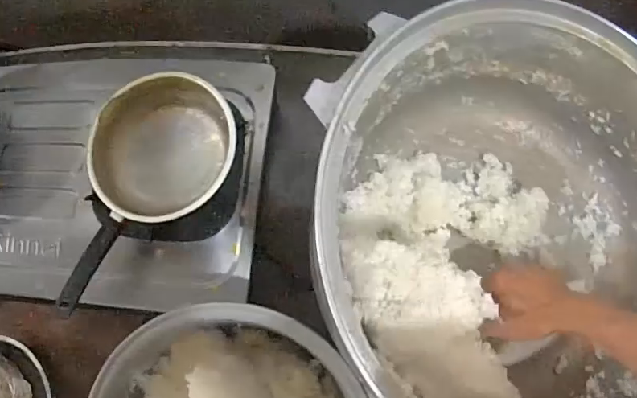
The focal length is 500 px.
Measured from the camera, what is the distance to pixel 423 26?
0.439 m

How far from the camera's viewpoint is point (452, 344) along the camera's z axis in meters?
0.431

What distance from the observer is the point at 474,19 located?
457 millimetres

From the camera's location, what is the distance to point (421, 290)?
0.449 metres

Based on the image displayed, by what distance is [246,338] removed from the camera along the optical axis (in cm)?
66.8

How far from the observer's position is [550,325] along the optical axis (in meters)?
0.464

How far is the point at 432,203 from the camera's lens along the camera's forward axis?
0.584 m

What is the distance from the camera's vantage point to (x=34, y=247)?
2.165 feet

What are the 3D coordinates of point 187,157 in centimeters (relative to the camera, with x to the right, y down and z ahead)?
(-17.8, -6.0, 66.4)

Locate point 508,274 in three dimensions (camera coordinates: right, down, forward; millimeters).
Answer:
(215, 80, 529)

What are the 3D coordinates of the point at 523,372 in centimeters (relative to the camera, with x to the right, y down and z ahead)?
(27.5, 22.1, 58.9)

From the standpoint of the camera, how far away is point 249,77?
0.713 meters

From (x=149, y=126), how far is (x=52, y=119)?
202 millimetres
